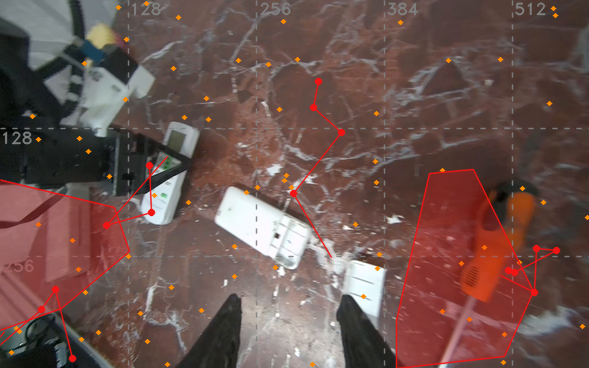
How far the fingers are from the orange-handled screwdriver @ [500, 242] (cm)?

19.9 cm

